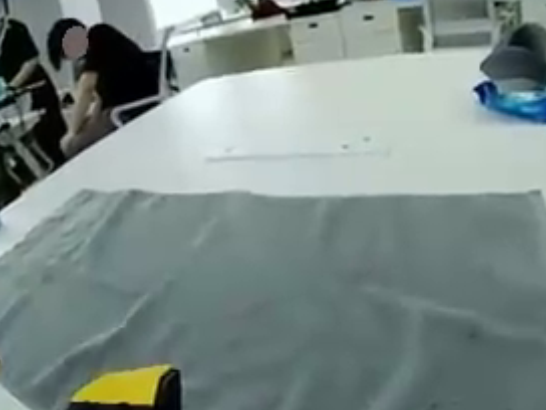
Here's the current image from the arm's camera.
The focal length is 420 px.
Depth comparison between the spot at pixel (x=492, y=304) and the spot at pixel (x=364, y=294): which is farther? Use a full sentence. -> Given the spot at pixel (x=492, y=304) and the spot at pixel (x=364, y=294), the farther one from the lens is the spot at pixel (x=364, y=294).
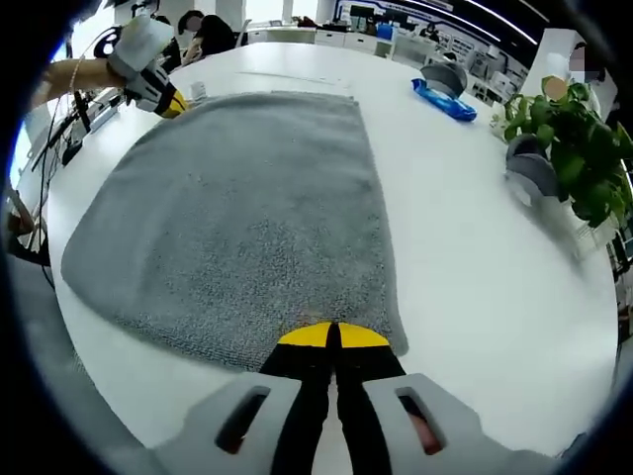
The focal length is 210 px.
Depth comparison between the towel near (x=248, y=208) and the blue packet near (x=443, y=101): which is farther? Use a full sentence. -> Given the towel near (x=248, y=208) and the blue packet near (x=443, y=101), the farther one from the lens is the blue packet.
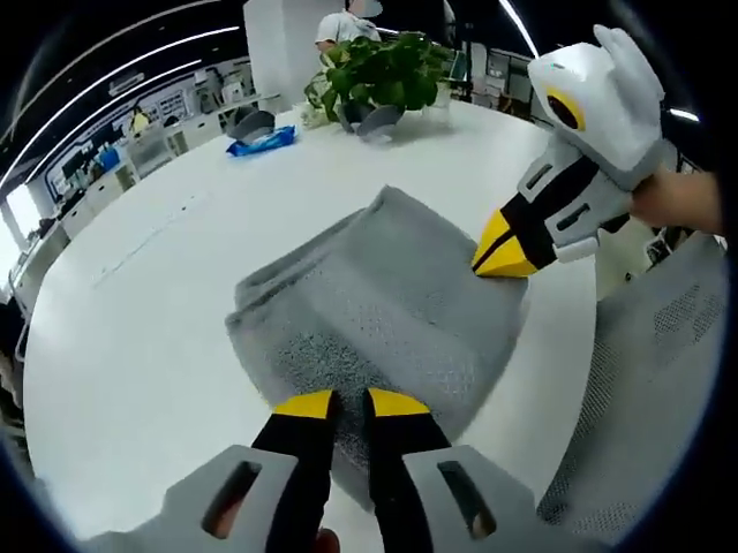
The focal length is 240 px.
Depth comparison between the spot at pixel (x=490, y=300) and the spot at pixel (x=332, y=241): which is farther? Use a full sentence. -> Given the spot at pixel (x=490, y=300) and the spot at pixel (x=332, y=241), the farther one from the lens is the spot at pixel (x=332, y=241).
